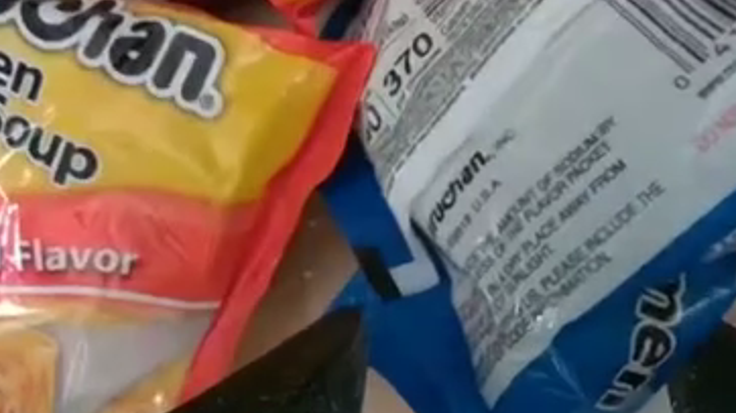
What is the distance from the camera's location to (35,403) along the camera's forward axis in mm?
143

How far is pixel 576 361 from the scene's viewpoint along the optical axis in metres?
0.090

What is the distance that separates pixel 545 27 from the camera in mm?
95

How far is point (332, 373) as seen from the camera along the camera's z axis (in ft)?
0.277

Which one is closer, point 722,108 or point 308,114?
point 722,108

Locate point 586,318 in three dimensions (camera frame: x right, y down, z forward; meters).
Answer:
(0.030, 0.015, 0.088)

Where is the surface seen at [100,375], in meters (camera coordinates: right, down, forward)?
(-0.053, 0.034, 0.139)

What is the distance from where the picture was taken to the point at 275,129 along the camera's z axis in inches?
5.27

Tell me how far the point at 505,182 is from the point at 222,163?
61mm

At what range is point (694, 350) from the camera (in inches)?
3.42

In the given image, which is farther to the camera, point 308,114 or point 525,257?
point 308,114

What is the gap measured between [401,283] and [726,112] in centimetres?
6.1

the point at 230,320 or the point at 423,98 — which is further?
the point at 230,320

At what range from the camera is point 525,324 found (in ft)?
0.305

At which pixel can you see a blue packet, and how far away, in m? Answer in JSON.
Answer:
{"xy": [507, 411], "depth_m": 0.099}

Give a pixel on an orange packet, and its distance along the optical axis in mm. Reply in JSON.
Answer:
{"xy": [21, 188], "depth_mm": 137}

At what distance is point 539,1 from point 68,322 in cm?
10.8

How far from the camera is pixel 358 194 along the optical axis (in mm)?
131

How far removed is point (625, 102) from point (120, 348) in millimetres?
108
